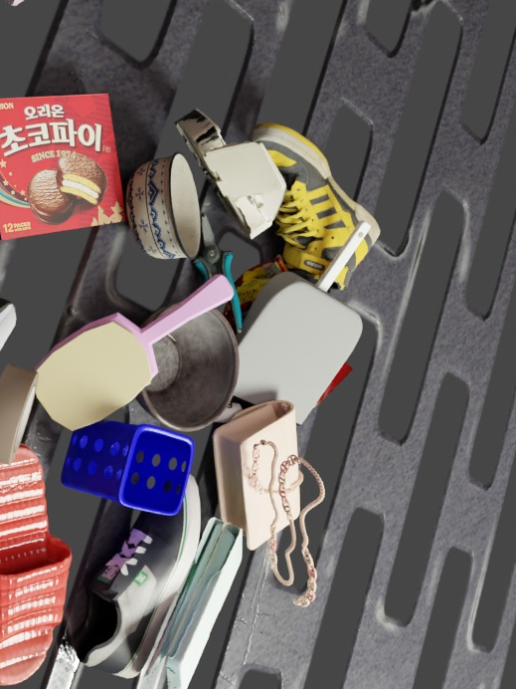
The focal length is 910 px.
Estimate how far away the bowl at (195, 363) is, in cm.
102.9
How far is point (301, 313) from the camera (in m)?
1.091
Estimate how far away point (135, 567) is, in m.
0.963
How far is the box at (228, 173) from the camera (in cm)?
100.6
